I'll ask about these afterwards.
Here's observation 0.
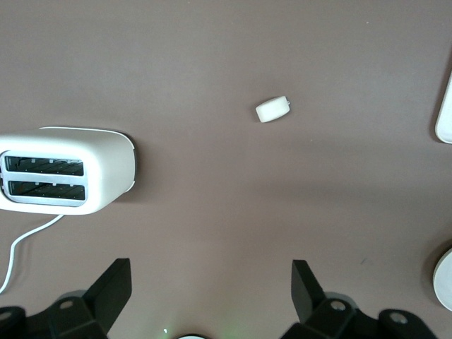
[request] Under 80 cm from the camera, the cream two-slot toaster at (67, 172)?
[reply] yes
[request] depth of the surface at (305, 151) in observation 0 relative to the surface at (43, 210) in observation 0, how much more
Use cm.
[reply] 12.0 cm, approximately.
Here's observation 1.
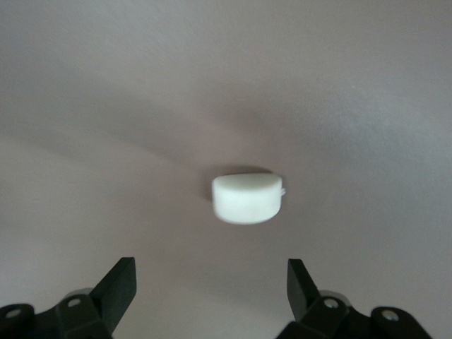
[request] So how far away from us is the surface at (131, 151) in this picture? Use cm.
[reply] Estimated at 25.6 cm.
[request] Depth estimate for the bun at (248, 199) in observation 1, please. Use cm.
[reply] It's 23.7 cm away.
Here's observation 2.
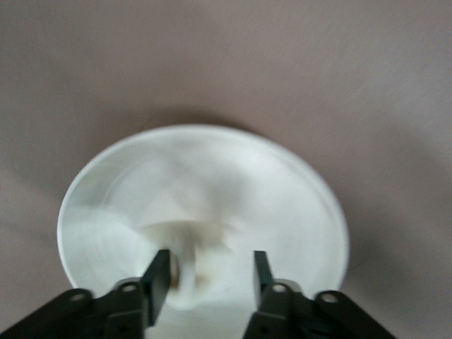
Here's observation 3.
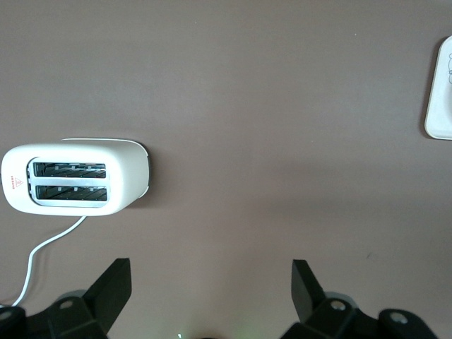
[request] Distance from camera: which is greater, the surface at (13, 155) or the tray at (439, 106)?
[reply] The tray at (439, 106), by depth.
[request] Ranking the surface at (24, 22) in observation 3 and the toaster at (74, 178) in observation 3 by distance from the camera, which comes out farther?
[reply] The surface at (24, 22) in observation 3 is more distant.
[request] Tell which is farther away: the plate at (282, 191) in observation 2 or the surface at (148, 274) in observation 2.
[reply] I'd go with the plate at (282, 191) in observation 2.
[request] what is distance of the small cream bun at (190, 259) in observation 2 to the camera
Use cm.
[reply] Looks like 18.5 cm.
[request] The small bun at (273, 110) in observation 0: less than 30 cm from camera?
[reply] no
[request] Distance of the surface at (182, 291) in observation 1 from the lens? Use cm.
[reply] 31.7 cm.
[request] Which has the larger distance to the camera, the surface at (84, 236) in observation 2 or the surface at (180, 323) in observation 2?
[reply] The surface at (180, 323) in observation 2, by depth.
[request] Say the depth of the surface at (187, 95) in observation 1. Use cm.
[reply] The camera is 23.7 cm from the surface at (187, 95) in observation 1.
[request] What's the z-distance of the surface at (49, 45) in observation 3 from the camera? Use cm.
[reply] Its depth is about 59.6 cm.
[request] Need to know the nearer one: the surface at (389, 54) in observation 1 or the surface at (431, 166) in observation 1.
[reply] It looks like the surface at (389, 54) in observation 1 is nearer.
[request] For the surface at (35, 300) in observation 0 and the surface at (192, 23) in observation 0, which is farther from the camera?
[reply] I'd go with the surface at (35, 300) in observation 0.
